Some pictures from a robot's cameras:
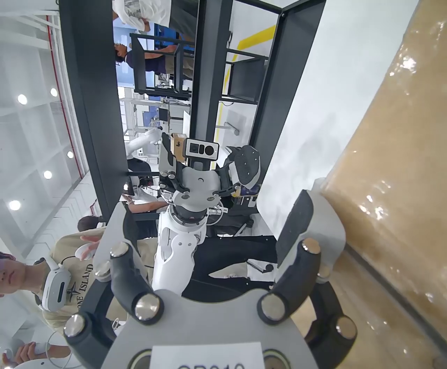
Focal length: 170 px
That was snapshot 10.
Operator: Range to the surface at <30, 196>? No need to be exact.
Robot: 3.5m
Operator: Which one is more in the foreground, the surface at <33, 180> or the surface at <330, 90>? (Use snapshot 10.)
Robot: the surface at <330, 90>
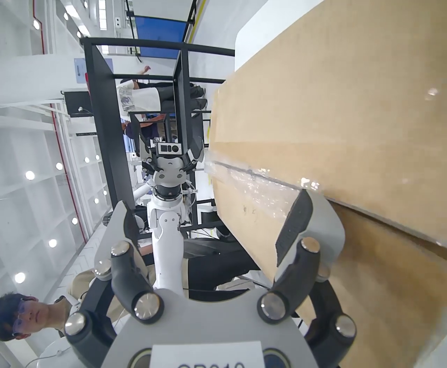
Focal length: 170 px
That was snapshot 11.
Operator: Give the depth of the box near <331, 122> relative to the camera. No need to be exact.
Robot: 0.1m
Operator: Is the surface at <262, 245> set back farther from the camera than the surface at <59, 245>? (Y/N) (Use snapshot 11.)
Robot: N
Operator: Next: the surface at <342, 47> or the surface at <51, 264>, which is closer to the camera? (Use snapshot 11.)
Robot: the surface at <342, 47>
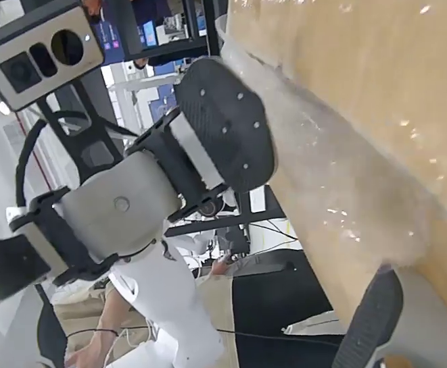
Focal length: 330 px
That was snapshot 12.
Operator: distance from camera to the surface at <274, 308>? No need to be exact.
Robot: 0.8m
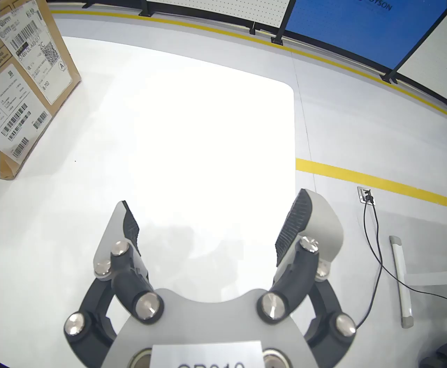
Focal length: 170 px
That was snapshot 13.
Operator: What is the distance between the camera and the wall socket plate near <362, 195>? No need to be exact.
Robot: 1.0m
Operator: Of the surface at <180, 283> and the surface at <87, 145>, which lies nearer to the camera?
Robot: the surface at <180, 283>
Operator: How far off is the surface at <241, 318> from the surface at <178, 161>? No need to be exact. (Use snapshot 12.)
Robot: 0.7m
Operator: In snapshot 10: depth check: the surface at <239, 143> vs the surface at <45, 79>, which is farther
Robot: the surface at <45, 79>
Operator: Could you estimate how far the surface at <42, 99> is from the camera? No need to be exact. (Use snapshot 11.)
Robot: 2.8m
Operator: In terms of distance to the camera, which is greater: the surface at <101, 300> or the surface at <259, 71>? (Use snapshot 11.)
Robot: the surface at <259, 71>
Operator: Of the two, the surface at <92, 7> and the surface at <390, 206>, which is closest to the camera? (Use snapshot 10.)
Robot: the surface at <390, 206>
